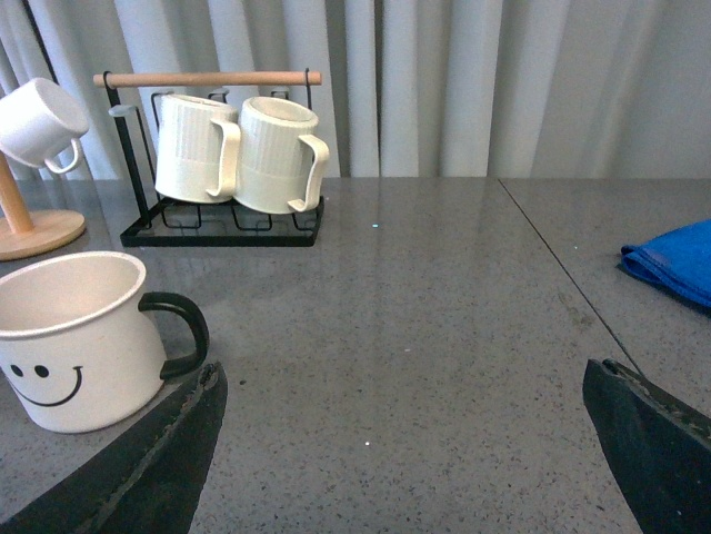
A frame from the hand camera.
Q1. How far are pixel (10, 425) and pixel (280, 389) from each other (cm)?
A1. About 17.5 cm apart.

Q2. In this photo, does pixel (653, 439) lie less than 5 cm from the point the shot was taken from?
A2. Nope.

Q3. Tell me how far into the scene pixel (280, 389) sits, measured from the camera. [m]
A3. Close to 0.309 m.

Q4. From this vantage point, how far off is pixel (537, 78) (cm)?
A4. That's 64.0 cm.

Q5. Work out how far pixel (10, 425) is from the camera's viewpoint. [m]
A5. The camera is 0.286 m from pixel (10, 425).

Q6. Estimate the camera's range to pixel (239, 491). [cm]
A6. Estimated at 24.4 cm.

